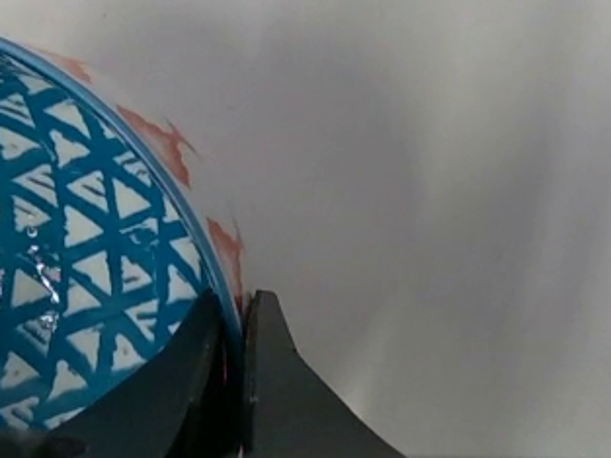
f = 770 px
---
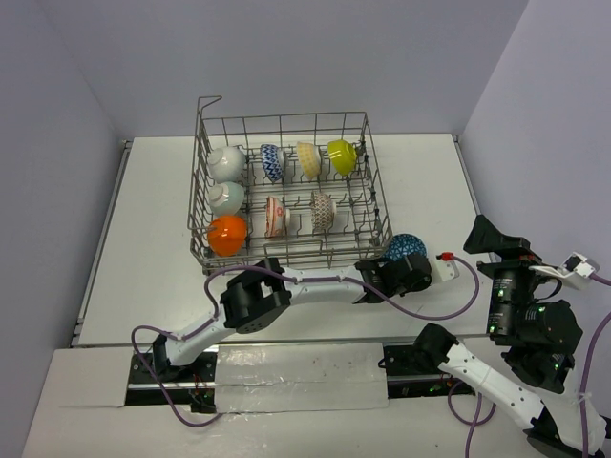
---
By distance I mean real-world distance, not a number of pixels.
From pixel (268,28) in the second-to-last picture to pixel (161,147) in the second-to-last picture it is 7.8 cm.
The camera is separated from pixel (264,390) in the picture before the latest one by 9.4 cm.
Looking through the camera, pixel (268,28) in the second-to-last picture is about 20.0 cm away.
